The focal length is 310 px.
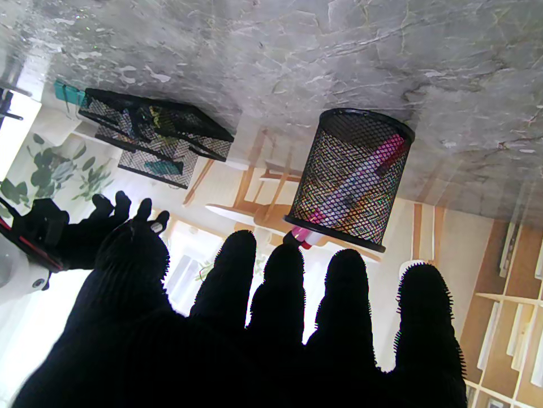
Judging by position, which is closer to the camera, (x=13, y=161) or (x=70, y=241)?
(x=70, y=241)

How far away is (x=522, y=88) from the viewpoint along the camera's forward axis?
0.15 m

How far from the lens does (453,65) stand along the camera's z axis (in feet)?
0.50

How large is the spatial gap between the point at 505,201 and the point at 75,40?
0.47 meters

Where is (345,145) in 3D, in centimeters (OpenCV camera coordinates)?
(6.0, -4.7, 25.1)

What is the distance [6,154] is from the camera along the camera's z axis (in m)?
1.03

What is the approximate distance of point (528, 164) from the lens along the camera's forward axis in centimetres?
23.6

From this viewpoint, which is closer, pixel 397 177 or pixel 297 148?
pixel 397 177

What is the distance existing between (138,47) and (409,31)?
212 millimetres

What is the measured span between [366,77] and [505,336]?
39.5cm

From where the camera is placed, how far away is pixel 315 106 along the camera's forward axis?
0.26 m

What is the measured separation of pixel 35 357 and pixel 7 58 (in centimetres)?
71.5

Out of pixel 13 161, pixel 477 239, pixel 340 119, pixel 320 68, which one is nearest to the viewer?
pixel 320 68

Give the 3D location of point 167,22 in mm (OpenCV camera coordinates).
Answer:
(-68, -117, 201)

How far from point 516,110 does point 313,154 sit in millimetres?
140

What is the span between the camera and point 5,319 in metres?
0.88

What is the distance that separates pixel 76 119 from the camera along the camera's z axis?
1035mm

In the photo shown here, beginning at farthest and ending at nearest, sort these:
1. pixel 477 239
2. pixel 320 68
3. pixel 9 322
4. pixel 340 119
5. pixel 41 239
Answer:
1. pixel 9 322
2. pixel 477 239
3. pixel 41 239
4. pixel 340 119
5. pixel 320 68

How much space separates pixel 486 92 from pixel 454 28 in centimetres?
5.5

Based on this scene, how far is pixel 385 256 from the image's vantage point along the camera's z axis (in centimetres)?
49.4

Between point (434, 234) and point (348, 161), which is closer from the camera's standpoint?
point (348, 161)

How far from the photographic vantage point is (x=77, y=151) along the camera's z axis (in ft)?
3.34

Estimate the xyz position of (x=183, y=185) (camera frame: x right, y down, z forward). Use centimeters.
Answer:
(-13.4, -2.9, 47.1)
